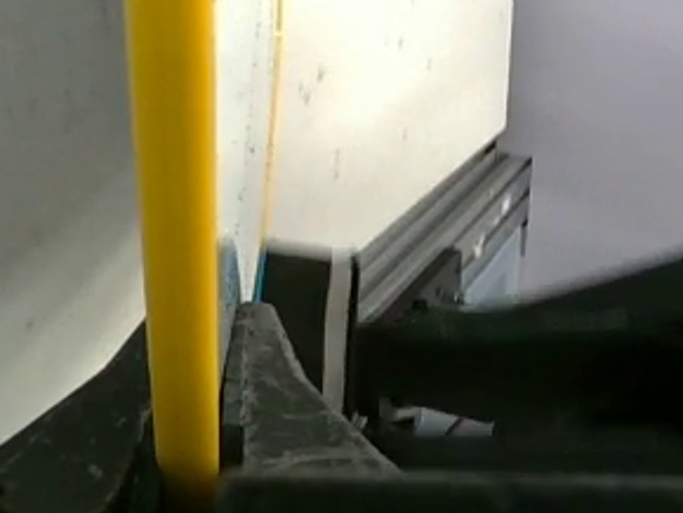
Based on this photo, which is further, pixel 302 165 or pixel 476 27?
pixel 476 27

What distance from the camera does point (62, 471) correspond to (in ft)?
0.257

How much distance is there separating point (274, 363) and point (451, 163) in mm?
523

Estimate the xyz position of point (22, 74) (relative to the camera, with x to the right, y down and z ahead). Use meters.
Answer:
(-0.090, -0.051, 0.251)

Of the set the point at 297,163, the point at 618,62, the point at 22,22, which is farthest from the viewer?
the point at 618,62

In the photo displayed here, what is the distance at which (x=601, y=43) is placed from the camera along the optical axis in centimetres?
74.8

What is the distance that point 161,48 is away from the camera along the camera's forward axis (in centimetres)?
6.0

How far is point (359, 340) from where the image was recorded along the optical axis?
8.13 inches

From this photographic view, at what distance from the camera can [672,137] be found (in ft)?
2.483

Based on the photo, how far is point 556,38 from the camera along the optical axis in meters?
0.759

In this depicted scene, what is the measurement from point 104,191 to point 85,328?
45 mm

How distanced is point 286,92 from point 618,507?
14.65 inches

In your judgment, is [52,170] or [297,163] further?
[297,163]

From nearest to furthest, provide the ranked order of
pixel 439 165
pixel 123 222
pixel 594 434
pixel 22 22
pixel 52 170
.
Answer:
pixel 594 434 < pixel 22 22 < pixel 52 170 < pixel 123 222 < pixel 439 165

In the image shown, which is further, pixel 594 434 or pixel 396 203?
pixel 396 203

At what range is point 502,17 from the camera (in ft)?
2.224

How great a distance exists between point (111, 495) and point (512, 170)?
2.382 ft

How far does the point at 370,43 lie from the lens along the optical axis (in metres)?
0.469

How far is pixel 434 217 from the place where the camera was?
2.030 ft

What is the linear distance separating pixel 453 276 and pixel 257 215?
0.293m

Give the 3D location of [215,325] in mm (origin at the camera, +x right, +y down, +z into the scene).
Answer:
(-11, 6, 77)

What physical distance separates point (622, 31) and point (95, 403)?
0.712 meters

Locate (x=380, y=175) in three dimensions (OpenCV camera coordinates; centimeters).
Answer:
(2.1, -4.5, 51.4)
